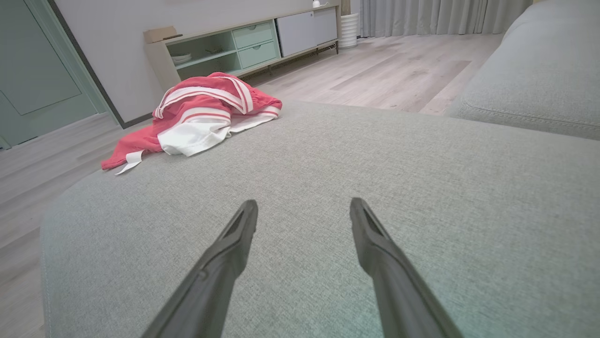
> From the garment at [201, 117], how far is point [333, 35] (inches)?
112.3
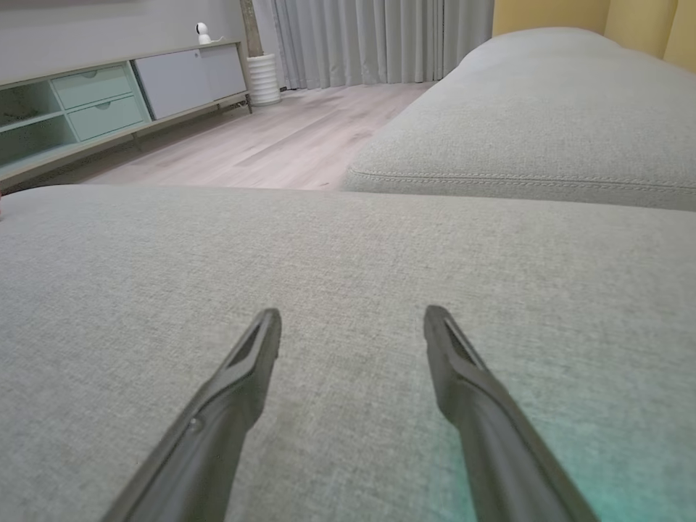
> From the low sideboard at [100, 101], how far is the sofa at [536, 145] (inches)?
85.6
